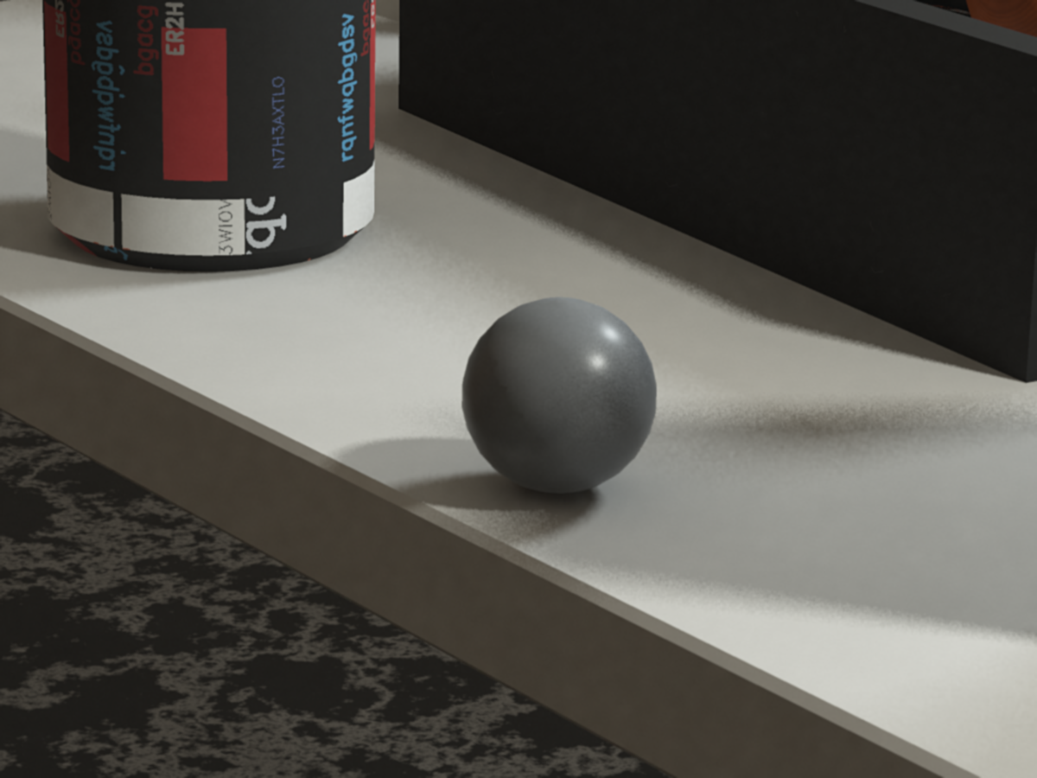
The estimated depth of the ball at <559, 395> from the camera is 64.1 cm.
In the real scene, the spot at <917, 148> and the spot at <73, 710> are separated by 174.3 cm, point to point.
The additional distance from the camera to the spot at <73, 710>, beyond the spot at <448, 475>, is 175.4 cm.
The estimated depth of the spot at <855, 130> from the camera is 78.4 cm.
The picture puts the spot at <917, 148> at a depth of 76.3 cm.
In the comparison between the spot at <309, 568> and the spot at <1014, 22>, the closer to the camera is the spot at <309, 568>.
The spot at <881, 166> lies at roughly 77.7 cm from the camera.
